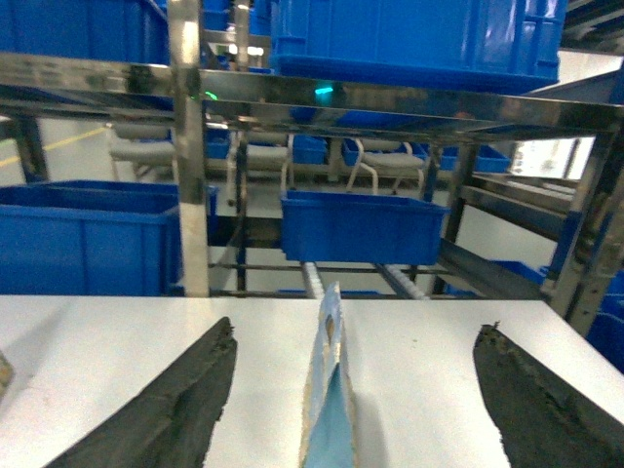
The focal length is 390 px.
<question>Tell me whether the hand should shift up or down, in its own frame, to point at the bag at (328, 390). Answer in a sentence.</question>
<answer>In the tool frame, the vertical direction toward the bag at (328, 390) is down.</answer>
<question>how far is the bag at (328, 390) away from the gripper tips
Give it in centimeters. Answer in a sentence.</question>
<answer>The gap from the gripper tips to the bag at (328, 390) is around 25.4 cm.</answer>
